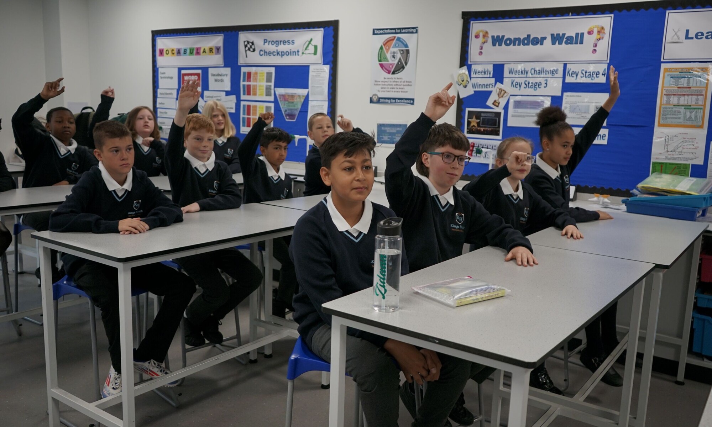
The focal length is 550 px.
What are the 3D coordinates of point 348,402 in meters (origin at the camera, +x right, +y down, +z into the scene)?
(-0.03, 0.87, 2.54)

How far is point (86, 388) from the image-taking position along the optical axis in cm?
259

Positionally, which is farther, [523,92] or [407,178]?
[523,92]

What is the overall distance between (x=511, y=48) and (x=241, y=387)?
2995 mm

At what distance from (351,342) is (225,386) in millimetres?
1292

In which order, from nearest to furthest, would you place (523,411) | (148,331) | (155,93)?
(523,411), (148,331), (155,93)

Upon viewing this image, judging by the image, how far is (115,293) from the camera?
7.47ft

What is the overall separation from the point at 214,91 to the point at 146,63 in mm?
1148

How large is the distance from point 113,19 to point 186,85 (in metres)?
4.63

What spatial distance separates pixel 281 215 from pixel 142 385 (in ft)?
3.38

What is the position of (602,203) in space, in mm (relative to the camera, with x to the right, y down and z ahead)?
(1622, -69, 3639)

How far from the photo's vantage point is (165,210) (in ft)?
8.14

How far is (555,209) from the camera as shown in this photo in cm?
275

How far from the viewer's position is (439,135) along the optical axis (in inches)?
85.2

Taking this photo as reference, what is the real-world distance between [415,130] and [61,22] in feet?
20.4

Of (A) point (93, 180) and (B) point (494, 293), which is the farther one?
(A) point (93, 180)

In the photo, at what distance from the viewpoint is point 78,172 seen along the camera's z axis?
13.0 feet

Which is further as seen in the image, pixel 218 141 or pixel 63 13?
pixel 63 13

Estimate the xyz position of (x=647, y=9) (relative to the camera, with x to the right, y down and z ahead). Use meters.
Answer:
(1.88, -1.32, 3.56)

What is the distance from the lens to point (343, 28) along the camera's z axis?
4867 mm

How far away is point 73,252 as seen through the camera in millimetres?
2029

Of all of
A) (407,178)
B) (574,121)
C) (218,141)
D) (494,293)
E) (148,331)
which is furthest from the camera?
(218,141)

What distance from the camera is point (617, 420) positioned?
2115 millimetres
